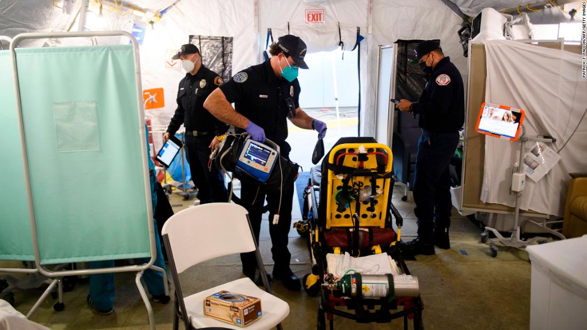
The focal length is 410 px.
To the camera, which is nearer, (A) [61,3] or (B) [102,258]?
(B) [102,258]

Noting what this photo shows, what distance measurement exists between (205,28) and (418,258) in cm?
402

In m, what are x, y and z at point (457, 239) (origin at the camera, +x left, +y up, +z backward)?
(-1.49, -0.67, -3.71)

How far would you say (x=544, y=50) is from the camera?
336cm

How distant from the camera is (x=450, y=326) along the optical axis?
2.40 meters

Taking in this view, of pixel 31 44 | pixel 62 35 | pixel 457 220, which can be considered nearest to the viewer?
pixel 62 35

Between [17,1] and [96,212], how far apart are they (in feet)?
6.94

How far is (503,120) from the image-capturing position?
3314mm

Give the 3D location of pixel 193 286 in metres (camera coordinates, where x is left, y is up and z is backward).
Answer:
(0.71, -0.87, -2.91)

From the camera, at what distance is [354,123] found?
12.7m

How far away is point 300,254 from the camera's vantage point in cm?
343

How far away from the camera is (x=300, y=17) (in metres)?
5.48

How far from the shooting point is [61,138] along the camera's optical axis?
77.5 inches

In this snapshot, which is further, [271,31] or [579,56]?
[271,31]

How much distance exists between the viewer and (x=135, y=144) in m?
2.01

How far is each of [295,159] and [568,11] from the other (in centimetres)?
441

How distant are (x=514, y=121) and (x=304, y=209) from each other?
6.22ft

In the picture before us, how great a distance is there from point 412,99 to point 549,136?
2035 mm

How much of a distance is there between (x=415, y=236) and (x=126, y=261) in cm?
246

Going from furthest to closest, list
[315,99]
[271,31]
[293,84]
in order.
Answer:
[315,99]
[271,31]
[293,84]

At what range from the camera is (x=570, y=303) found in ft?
5.72

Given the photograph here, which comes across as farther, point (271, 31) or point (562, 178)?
point (271, 31)

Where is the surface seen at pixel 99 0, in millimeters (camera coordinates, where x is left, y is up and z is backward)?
(2080, 1768, -4371)
